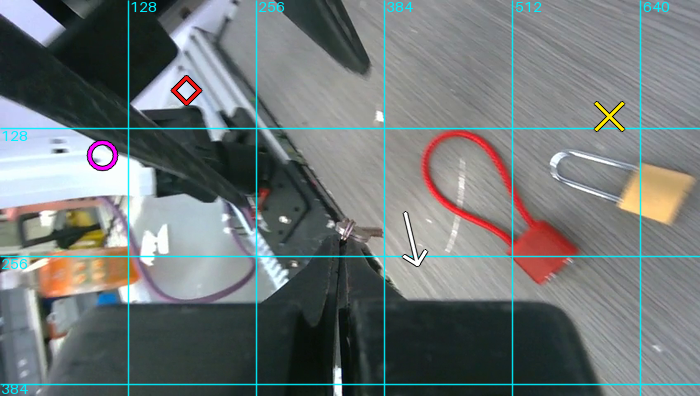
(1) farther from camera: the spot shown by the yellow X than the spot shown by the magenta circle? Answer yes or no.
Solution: No.
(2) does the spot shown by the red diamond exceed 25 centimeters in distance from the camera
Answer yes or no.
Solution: Yes.
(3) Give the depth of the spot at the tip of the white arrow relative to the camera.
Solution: 32.1 centimeters.
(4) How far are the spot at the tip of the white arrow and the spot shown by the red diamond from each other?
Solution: 51.0 centimeters.
